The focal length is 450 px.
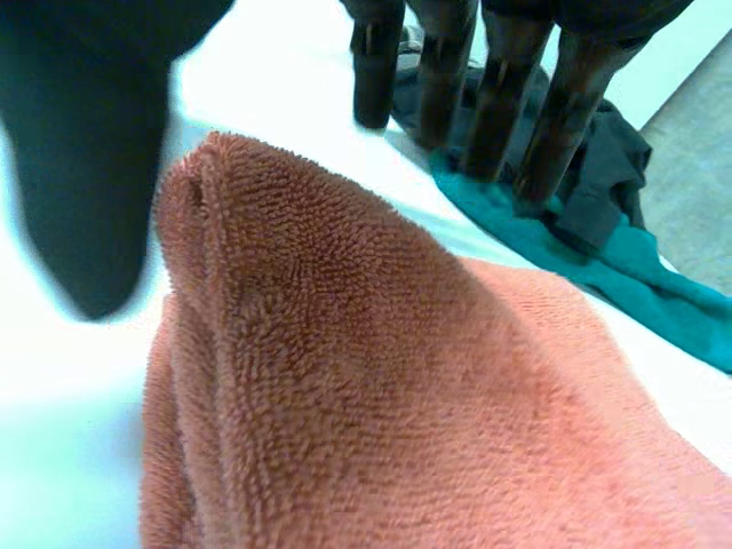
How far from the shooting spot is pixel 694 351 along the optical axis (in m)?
0.405

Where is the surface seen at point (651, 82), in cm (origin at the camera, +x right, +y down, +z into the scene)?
(46.3, -30.1, 71.4)

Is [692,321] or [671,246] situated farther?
[671,246]

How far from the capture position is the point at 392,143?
44.2 cm

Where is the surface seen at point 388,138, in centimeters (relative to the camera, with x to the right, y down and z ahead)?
(2.6, -13.0, 44.4)

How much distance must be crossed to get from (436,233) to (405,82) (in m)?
0.207

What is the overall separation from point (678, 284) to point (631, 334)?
0.086 metres

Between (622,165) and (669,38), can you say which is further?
(669,38)

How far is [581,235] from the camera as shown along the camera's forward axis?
0.369 meters

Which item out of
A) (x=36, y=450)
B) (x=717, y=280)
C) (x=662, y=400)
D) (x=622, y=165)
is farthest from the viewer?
(x=717, y=280)

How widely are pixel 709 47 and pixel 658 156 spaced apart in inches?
6.85

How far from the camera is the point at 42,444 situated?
0.140 meters

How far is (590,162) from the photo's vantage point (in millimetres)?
378

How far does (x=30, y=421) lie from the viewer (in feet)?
0.469

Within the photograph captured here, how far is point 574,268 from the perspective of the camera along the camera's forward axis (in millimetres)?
394

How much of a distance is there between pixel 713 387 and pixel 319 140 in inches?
15.69

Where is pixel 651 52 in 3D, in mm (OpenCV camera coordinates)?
(448, -339, 691)

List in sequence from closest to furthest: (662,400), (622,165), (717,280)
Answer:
(662,400) < (622,165) < (717,280)

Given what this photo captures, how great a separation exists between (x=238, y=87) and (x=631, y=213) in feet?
1.299

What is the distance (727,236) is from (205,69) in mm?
704

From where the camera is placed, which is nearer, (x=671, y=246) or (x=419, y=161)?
(x=419, y=161)

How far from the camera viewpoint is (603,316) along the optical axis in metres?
0.382

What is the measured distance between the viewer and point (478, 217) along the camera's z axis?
392 mm
